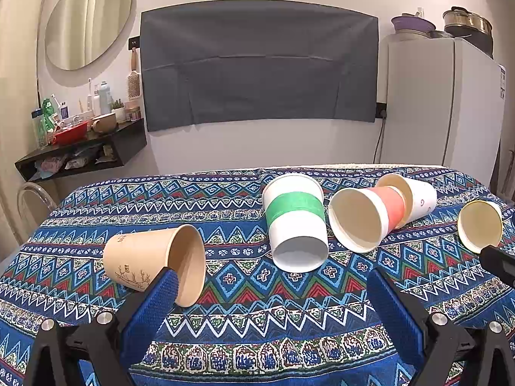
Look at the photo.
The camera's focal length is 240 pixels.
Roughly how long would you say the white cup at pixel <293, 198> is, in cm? approx. 10.7 cm
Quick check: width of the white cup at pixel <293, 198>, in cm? approx. 5.5 cm
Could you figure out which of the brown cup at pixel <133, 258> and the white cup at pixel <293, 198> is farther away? the white cup
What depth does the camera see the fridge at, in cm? approx. 66.2 cm
